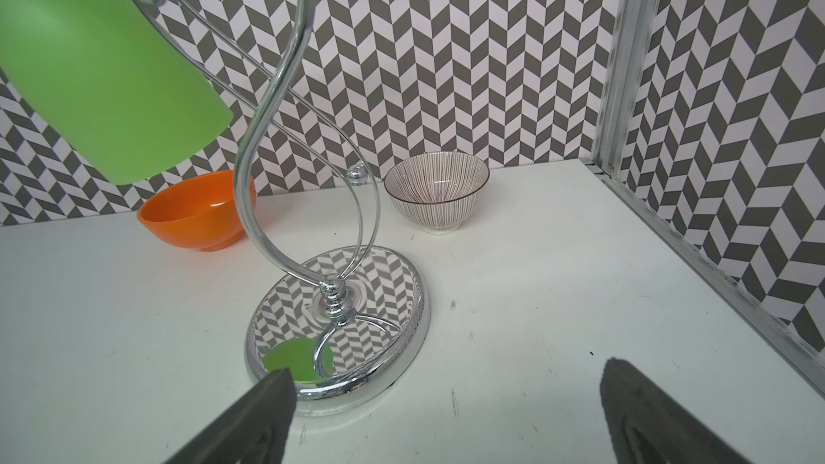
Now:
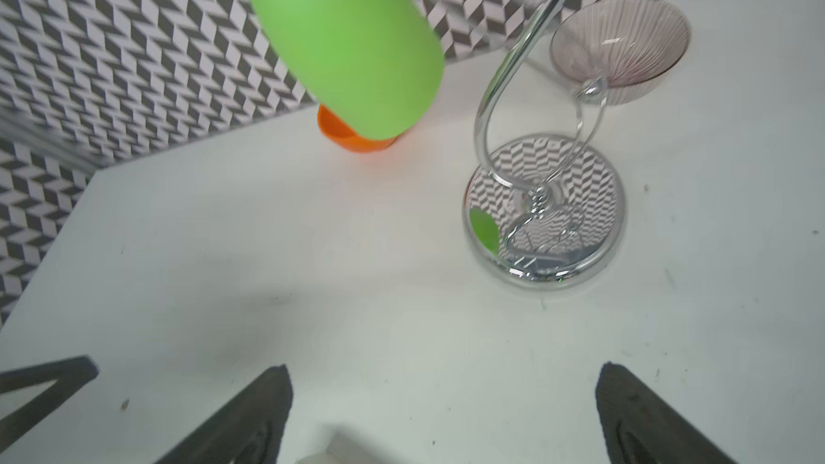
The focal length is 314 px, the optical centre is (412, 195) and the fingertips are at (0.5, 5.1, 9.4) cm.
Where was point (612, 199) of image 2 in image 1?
[414, 310]
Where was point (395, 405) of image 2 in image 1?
out of view
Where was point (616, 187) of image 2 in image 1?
[422, 298]
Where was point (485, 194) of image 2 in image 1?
[282, 308]
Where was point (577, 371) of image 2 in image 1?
out of view
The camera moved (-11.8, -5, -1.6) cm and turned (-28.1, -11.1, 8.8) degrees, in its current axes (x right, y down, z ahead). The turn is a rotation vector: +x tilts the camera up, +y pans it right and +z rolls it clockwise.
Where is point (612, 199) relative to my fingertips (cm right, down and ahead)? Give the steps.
Same point in image 1: (414, 310)
Lens distortion: small
With the camera's turn undone = (414, 310) rotated by (28.1, 11.1, -8.8) degrees = (480, 145)
Disparity in x = 480 - 612 = -132 px
Pixels from centre = 480 - 412 = 68 px
Depth = (focal length * move right - pixels from centre * move ahead) / disparity = (314 * (-11.8) - 68 * (-1.6)) / (-132) = (-3705.2 - (-108.8)) / (-132) = -3596.4 / (-132) = 27.2 cm
Right of the camera = (x - centre x) * depth / focal length = (612 - 412) * 27.2 / 314 = 17.3 cm
Down from the camera = (y - centre y) * depth / focal length = (199 - 195) * 27.2 / 314 = 0.3 cm
From the fingertips = (right, down, depth) - fingertips = (17.3, 0.3, 27.2) - (0.5, 5.1, 9.4) = (16.8, -4.8, 17.8) cm
Would the fingertips close on that exact spot? no
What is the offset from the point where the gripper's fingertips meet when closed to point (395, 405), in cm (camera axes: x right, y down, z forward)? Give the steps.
Same point in image 1: out of view, so can't triangulate
Estimated depth: about 25.5 cm
Right of the camera: about -1.4 cm
Down from the camera: about 16.0 cm
From the fingertips = (right, down, depth) - fingertips = (-1.4, 16.0, 25.5) - (0.5, 5.1, 9.4) = (-1.9, 10.9, 16.1) cm
Would the fingertips close on that exact spot? no
